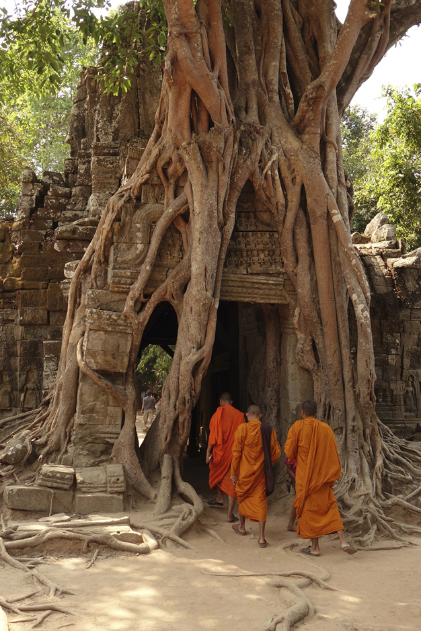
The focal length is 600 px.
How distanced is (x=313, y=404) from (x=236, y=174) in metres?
2.40

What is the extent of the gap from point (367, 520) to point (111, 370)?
8.12ft

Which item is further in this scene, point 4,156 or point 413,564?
point 4,156

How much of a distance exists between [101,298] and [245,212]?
5.55 feet

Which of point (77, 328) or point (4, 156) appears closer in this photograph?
point (77, 328)

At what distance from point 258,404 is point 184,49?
3.63 metres

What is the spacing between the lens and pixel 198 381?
536cm

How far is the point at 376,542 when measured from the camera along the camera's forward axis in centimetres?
458

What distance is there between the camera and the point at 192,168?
5491 millimetres

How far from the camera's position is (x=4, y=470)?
16.5ft

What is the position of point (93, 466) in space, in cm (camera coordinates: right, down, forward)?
(-99, 128, 514)

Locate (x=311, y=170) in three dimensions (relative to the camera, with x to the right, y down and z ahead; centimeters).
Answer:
(99, -142, 574)

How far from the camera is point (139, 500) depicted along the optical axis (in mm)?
5058

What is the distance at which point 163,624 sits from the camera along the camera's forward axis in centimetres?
308

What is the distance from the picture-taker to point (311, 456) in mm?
4410

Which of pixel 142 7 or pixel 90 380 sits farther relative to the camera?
pixel 142 7

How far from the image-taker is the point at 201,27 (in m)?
5.30

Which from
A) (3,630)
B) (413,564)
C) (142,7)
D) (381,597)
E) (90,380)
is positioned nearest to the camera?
(3,630)

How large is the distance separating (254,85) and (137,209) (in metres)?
1.79

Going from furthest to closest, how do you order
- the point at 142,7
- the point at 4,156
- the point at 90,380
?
the point at 4,156
the point at 142,7
the point at 90,380

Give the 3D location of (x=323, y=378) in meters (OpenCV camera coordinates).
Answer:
(1.08, 0.60, 5.63)

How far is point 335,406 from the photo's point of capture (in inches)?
216

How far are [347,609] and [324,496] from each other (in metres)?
1.09
